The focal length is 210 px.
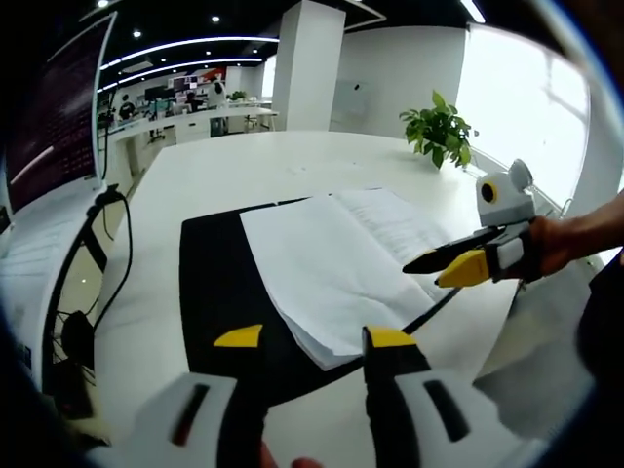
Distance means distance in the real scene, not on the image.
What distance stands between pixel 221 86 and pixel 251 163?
405.1 cm

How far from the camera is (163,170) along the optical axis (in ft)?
1.68

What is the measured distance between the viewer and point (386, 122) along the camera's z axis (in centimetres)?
257.7

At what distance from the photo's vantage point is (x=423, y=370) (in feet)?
0.18

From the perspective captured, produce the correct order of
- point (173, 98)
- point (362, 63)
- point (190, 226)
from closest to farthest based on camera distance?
point (190, 226) < point (362, 63) < point (173, 98)

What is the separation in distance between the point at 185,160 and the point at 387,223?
662 mm

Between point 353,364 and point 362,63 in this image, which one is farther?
point 362,63

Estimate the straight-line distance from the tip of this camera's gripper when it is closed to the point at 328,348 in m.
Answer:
0.09

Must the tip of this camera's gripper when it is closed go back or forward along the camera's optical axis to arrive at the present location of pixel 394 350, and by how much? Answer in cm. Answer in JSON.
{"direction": "back", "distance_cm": 4.4}

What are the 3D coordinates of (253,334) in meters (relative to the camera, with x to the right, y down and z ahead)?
(-0.032, 0.053, 0.095)

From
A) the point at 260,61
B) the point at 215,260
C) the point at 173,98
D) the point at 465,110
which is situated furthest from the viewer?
the point at 260,61

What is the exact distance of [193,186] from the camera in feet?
1.41

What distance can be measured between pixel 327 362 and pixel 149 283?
0.25 meters

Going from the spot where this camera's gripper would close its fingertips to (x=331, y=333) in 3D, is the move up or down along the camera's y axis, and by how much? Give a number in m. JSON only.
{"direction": "down", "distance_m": 0.046}

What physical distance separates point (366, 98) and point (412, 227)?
3203 millimetres

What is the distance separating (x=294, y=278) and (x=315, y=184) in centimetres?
29.1

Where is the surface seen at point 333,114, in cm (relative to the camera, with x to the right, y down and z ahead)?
(36.0, -219.1, 330.4)

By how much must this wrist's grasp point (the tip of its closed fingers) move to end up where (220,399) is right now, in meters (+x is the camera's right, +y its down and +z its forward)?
(-0.034, -0.004, -0.070)

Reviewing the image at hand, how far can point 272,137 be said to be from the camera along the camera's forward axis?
33.85 inches

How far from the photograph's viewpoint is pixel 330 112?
2.77 m

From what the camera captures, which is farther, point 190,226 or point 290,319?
point 190,226

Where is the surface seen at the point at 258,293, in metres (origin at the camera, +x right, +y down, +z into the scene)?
(-0.066, 0.071, 0.231)

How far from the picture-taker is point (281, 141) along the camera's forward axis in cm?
81.2

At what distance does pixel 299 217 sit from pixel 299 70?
278.2 centimetres

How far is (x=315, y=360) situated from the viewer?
0.17 metres

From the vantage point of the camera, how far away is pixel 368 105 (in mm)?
2710

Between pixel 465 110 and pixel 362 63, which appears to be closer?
pixel 465 110
